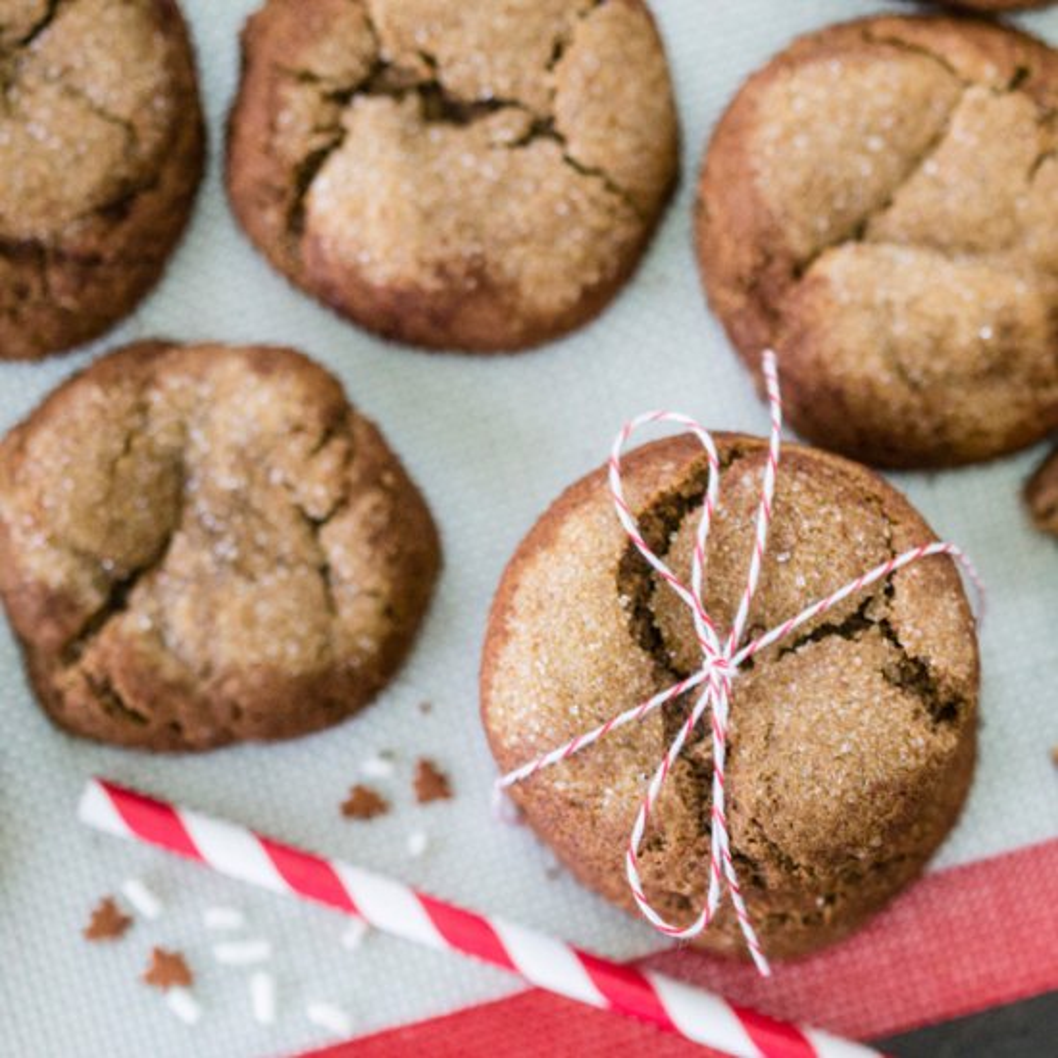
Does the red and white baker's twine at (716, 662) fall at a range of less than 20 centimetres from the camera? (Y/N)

N.

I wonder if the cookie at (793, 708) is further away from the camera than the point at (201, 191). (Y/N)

N.

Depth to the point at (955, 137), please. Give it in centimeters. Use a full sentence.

The point at (955, 137) lies at roughly 33.7 centimetres from the camera.

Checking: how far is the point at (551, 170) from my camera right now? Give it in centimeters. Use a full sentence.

From the look of it, the point at (551, 170) is 34.0 centimetres from the camera.

